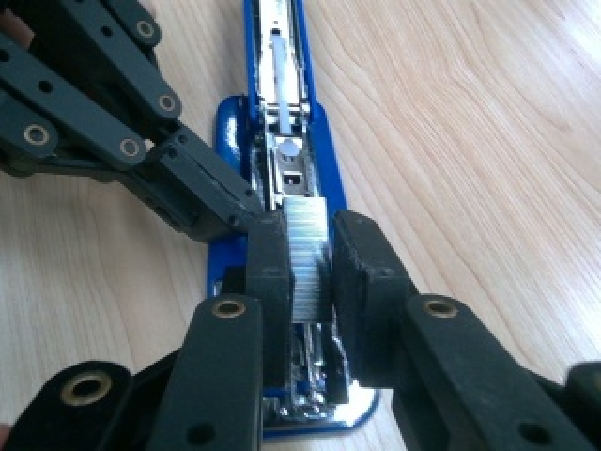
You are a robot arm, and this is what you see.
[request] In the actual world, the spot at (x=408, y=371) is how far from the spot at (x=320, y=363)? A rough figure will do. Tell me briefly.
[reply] I'd say 2 in.
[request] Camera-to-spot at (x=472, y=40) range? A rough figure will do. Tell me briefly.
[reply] Roughly 9 in from the viewpoint.
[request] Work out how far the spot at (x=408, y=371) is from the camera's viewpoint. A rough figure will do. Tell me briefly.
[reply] The camera is 3 in from the spot at (x=408, y=371).
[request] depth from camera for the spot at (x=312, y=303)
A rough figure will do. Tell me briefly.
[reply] 4 in from the camera.
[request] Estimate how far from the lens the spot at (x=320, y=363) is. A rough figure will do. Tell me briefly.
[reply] Close to 4 in.
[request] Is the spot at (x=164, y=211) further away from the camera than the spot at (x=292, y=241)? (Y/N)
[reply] Y
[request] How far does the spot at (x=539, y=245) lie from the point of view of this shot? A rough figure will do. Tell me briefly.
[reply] Somewhere near 7 in.
